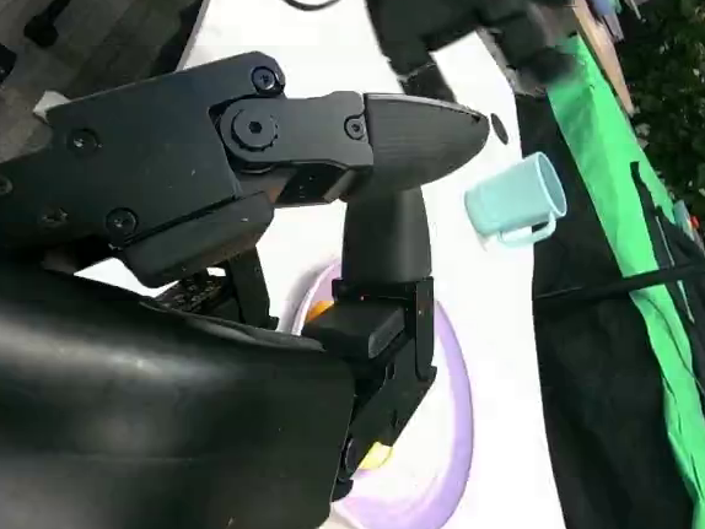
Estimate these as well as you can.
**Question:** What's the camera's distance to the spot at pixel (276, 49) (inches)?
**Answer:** That's 14.1 inches.

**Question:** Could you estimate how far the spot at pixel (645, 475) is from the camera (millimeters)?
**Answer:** Roughly 650 millimeters from the viewpoint.

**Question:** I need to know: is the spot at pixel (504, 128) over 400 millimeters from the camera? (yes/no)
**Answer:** Yes.

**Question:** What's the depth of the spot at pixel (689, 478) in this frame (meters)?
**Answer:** Close to 0.608 meters.

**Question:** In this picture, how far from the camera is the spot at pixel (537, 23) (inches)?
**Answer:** Around 8.0 inches.

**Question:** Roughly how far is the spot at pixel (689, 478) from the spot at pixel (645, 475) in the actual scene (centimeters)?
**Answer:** The distance is about 5.5 centimeters.

